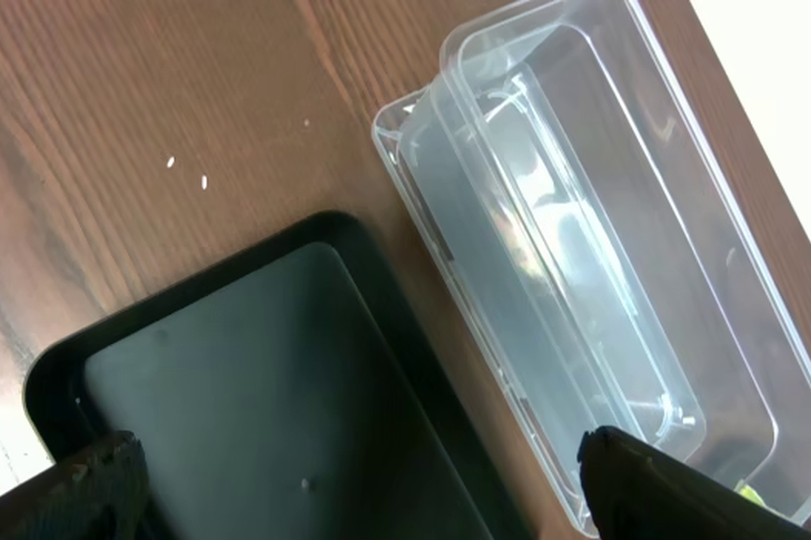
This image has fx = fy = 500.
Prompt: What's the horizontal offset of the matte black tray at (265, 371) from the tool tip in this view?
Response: 54 millimetres to the left.

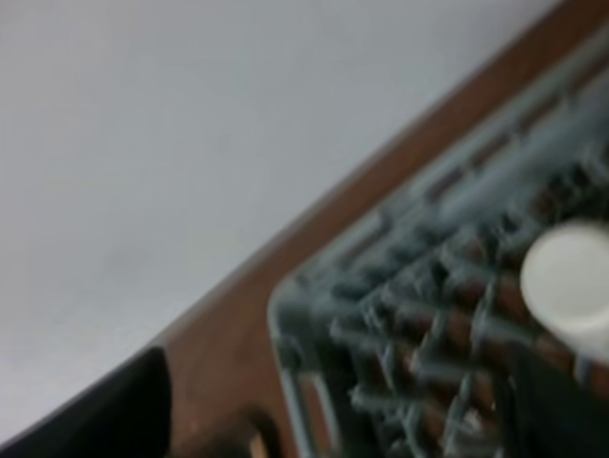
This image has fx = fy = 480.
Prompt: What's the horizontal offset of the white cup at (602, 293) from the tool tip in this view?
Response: 138 millimetres to the right.

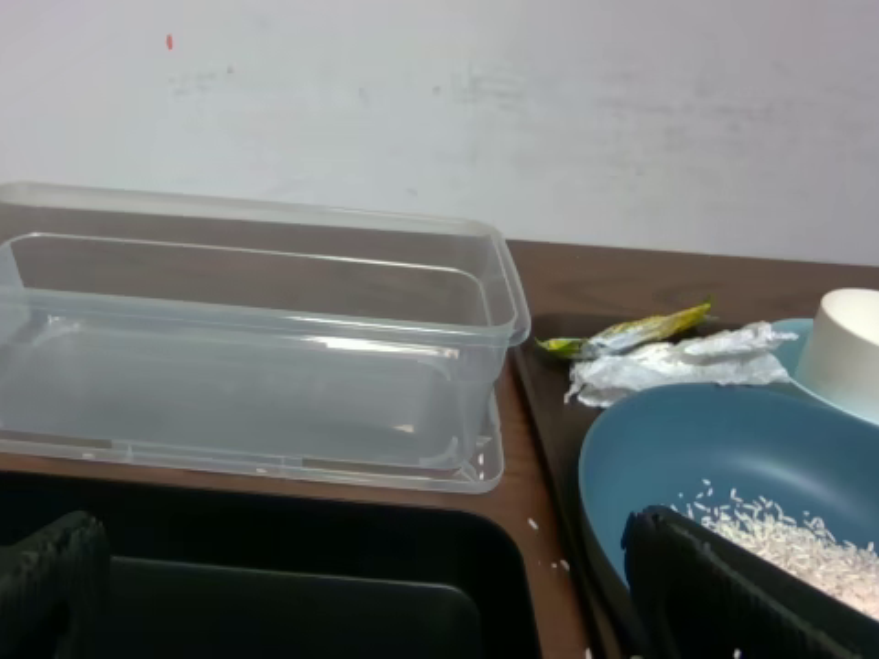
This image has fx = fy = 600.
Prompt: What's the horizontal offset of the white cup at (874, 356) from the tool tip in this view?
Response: 264 millimetres to the right.

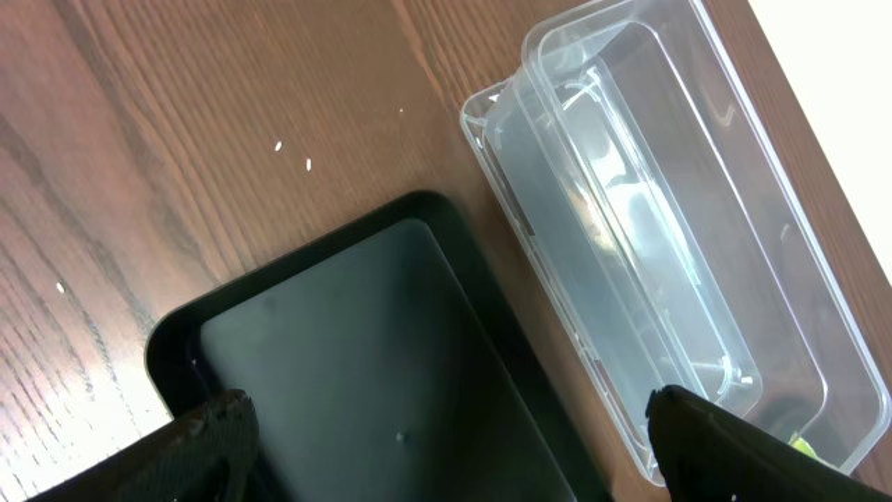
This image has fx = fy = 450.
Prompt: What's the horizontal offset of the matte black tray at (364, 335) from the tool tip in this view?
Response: 54 millimetres to the left.

